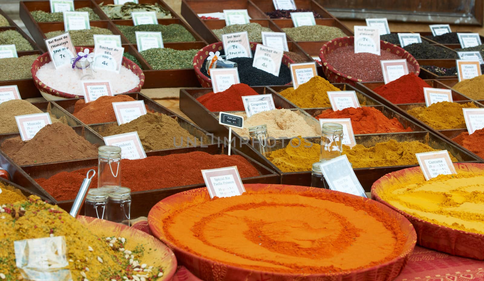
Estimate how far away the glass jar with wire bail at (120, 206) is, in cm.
149.6
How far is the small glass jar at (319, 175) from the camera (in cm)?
185.9
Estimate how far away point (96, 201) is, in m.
1.483
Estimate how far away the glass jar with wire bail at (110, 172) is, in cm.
151.3
